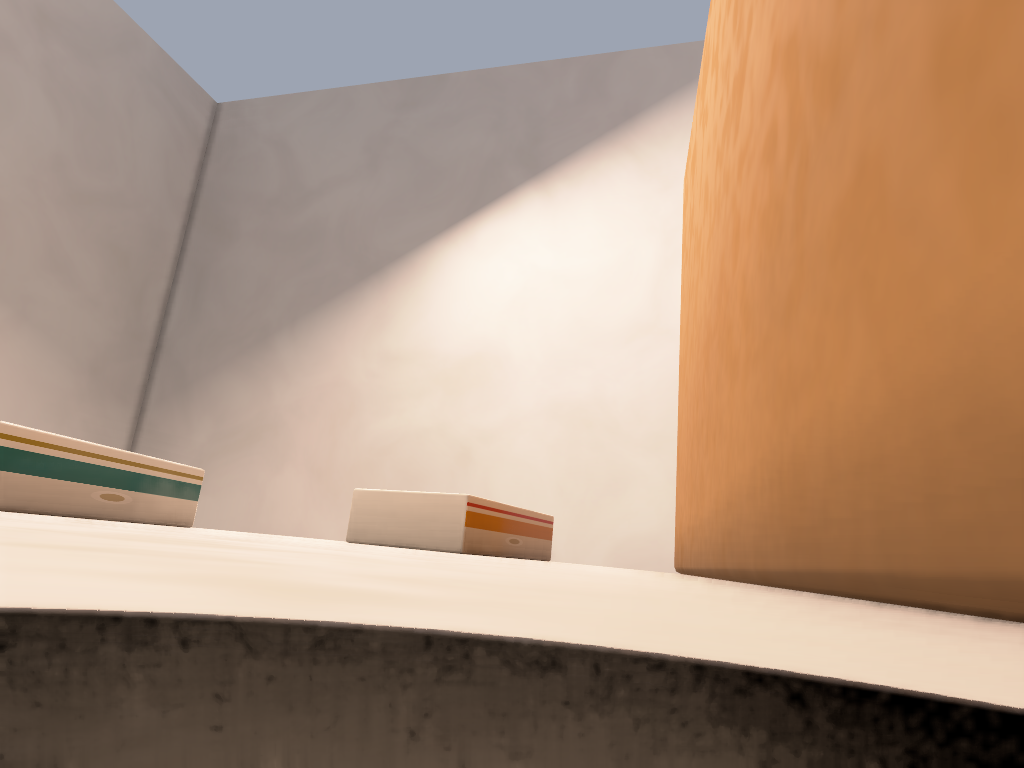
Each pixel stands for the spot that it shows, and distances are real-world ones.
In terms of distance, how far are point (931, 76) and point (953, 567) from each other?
0.245 feet

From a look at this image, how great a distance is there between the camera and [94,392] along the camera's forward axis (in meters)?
2.342

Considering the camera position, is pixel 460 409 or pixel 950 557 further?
pixel 460 409

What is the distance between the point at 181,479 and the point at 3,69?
2.381m

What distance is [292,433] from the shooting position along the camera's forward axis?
7.606 feet

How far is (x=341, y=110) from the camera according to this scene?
2.696 metres

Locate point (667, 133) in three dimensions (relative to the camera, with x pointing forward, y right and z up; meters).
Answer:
(2.250, 0.552, 0.888)

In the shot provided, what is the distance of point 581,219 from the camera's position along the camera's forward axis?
224.6 centimetres

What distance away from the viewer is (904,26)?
0.111 m

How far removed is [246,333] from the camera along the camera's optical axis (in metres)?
2.501

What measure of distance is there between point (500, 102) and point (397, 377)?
3.804ft

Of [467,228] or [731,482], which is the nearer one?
[731,482]

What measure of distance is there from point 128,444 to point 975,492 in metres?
2.877

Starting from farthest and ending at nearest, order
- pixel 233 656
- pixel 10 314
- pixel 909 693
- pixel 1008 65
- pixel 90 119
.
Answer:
pixel 90 119, pixel 10 314, pixel 909 693, pixel 233 656, pixel 1008 65

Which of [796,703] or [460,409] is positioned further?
[460,409]

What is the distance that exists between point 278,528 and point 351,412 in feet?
1.559

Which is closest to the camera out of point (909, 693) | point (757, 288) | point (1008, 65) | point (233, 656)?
point (1008, 65)

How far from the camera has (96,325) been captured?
2.345 meters

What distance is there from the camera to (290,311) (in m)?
2.474

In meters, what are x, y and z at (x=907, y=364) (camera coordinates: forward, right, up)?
(0.104, 0.065, 0.003)

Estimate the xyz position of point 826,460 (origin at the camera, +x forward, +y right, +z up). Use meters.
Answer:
(0.145, 0.072, -0.017)

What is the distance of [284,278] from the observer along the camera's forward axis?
252.7 centimetres

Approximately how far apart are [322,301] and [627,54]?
148.8cm
